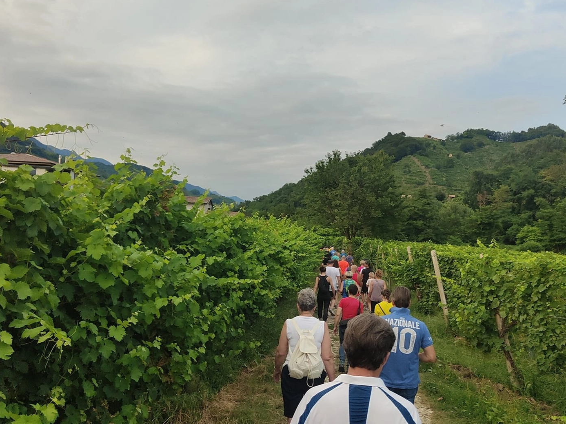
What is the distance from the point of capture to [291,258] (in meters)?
10.4

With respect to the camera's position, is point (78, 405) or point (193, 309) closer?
point (78, 405)

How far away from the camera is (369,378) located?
205 cm

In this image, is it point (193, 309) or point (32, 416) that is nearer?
point (32, 416)

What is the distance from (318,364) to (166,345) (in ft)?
5.01

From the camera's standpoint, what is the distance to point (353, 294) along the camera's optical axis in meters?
7.20

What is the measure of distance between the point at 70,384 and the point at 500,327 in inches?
276

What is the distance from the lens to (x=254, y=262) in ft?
25.3

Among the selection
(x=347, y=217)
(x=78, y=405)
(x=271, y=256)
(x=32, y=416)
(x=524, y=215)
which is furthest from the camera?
(x=524, y=215)

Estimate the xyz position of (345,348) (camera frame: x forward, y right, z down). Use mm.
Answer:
(2194, 342, 748)

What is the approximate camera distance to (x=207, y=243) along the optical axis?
593 centimetres

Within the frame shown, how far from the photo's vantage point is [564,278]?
5.62m

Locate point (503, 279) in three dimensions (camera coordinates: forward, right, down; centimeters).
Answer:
(704, 391, 120)

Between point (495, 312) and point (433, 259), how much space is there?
13.5 ft

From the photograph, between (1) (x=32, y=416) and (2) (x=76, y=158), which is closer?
(1) (x=32, y=416)

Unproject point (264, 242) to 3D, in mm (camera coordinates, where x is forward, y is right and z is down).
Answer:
(9034, -411, 683)

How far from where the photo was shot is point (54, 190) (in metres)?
2.43

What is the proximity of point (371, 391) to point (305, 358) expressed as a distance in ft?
6.99

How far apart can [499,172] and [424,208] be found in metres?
23.8

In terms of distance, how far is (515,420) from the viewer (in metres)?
5.36

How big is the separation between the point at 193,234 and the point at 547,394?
233 inches

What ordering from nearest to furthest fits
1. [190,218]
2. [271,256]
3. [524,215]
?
[190,218] < [271,256] < [524,215]

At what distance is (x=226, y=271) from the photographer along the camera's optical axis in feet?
22.7
